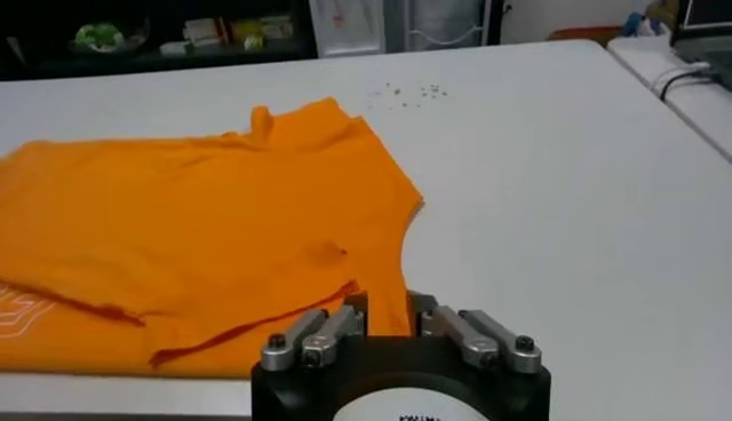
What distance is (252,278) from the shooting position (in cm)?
32.0

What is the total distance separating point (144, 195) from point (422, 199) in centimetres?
31.5

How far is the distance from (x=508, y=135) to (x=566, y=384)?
0.974ft

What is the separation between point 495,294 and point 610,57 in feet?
1.64

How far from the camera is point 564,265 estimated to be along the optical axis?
1.021ft

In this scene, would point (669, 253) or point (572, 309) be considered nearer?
point (572, 309)

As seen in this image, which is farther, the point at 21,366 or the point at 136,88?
the point at 136,88

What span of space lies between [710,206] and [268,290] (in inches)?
15.81

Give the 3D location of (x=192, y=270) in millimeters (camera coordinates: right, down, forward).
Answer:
(-158, 50, 335)

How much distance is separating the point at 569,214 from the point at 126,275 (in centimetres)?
41.1

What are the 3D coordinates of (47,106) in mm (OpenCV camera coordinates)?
(-555, -185, 645)

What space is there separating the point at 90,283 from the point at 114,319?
0.181 feet

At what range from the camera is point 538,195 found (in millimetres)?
375

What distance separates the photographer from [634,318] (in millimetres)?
272

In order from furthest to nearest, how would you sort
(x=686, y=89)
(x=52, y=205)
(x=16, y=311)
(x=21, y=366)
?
1. (x=686, y=89)
2. (x=52, y=205)
3. (x=16, y=311)
4. (x=21, y=366)

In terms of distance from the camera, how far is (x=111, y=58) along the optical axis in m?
1.78

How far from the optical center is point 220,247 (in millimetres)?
355

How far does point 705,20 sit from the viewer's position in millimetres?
546

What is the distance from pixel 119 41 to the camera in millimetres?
1716

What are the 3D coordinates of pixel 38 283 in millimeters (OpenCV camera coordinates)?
(-304, 63, 344)

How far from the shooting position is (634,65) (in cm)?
55.0

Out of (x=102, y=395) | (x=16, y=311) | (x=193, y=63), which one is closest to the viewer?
(x=102, y=395)

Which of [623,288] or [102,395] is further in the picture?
[623,288]
